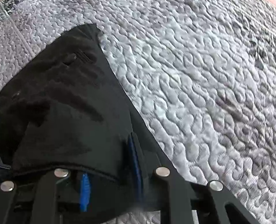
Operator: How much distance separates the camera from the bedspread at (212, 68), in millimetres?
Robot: About 312 millimetres.
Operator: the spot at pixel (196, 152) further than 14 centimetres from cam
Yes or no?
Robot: Yes.
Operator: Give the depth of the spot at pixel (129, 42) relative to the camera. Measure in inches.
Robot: About 14.1 inches.
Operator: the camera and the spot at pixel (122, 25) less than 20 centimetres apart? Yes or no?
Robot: No.
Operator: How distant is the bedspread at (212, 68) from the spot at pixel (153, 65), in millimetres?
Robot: About 116 millimetres.
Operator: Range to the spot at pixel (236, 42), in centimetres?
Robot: About 33.1 centimetres.
